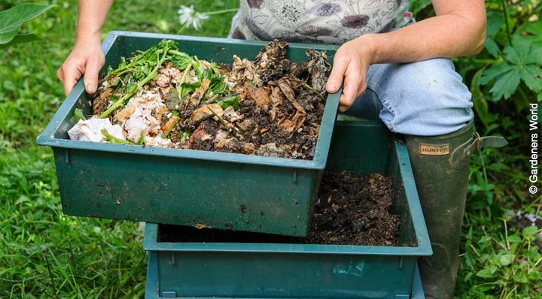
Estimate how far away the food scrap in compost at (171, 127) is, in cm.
179.3
